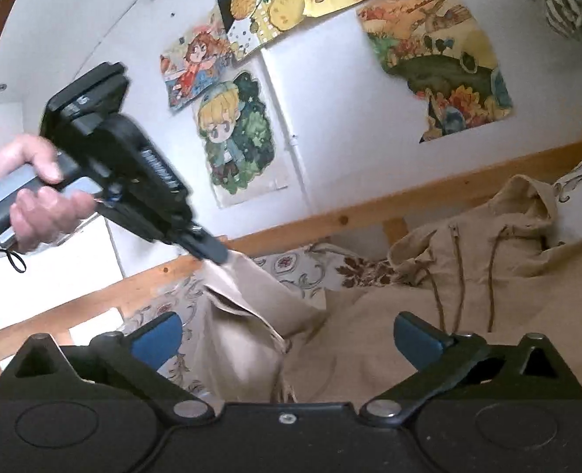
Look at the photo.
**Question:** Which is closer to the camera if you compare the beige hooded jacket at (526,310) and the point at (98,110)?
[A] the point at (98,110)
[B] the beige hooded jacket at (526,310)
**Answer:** A

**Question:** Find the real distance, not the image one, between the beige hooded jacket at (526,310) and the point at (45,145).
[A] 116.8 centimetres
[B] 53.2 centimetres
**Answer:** B

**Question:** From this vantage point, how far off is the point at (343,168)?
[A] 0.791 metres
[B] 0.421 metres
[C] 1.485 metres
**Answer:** A

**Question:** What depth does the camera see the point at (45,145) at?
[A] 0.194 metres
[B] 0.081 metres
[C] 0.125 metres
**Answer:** A

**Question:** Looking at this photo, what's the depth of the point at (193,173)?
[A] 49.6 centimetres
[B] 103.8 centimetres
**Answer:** B

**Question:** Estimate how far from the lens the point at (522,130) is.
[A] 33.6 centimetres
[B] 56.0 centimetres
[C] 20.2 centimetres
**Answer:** B

